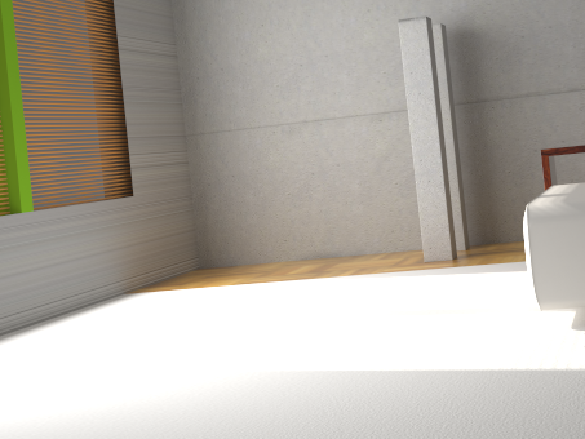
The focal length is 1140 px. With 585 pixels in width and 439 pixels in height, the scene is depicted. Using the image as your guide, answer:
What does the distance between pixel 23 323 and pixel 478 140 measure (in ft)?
12.1

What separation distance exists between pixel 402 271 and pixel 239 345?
243 centimetres

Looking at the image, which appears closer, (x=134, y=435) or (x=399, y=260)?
(x=134, y=435)

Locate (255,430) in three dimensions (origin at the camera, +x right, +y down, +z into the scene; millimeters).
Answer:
(-111, 643, 3582)

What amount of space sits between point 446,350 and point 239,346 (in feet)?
3.60

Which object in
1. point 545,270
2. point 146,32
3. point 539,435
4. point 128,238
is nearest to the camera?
point 539,435

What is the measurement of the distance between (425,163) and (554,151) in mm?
1752

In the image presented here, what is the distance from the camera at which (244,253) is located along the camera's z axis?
9.29 meters

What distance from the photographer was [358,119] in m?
8.92

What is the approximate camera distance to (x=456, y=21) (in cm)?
862

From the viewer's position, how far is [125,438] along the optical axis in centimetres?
370

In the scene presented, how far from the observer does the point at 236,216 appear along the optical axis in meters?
9.29

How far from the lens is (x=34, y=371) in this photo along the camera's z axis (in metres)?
5.23

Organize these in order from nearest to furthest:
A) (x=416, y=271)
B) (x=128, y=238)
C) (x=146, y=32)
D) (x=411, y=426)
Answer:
(x=411, y=426), (x=416, y=271), (x=128, y=238), (x=146, y=32)

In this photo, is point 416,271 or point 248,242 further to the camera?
point 248,242

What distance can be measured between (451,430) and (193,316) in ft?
10.9

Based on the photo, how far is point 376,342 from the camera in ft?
16.0

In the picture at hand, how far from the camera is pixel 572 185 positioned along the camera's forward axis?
231 inches

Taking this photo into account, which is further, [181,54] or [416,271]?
[181,54]

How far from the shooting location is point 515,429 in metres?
3.21

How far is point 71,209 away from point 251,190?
2075mm

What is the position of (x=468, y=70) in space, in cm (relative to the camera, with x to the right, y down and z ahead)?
(135, -114, 863)

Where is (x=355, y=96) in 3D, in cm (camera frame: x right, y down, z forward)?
(50, -97, 891)
